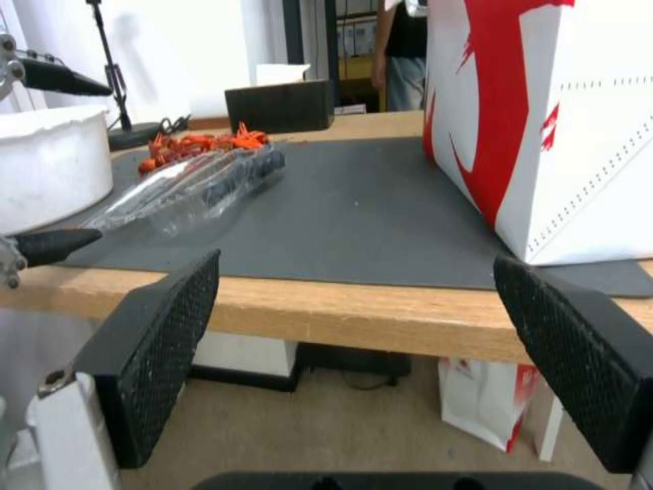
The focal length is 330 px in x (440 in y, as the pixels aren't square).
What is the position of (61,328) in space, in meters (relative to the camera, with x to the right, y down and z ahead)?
(-0.880, 0.193, 1.086)

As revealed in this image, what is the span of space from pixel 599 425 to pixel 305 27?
4.172ft

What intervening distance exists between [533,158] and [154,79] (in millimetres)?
1017

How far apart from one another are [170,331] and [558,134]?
245 mm

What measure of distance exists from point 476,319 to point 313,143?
46.9 cm

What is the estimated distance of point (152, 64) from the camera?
0.934 metres

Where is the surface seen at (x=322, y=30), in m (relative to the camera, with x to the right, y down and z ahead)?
(-0.022, -0.690, 1.377)

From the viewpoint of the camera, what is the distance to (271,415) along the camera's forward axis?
3.874 feet

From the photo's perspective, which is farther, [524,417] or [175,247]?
[524,417]

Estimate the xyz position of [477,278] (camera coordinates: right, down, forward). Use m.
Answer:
(0.114, 0.016, 0.251)

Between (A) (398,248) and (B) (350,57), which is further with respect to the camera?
(B) (350,57)

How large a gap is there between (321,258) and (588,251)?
20.7 cm

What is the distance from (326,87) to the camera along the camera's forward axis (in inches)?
27.94

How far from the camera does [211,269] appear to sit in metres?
0.112

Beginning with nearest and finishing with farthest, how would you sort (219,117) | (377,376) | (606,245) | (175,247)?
(606,245) → (175,247) → (219,117) → (377,376)

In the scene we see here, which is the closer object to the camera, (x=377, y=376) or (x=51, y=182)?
(x=51, y=182)

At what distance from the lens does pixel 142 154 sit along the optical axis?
0.701 meters

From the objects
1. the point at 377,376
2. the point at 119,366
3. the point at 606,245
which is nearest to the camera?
the point at 119,366

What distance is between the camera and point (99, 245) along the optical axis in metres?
0.358

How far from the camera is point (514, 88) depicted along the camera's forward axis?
0.235 meters

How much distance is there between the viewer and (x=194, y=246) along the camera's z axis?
0.334 meters

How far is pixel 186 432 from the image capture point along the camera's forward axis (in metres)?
1.164

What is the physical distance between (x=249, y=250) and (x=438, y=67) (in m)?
0.244
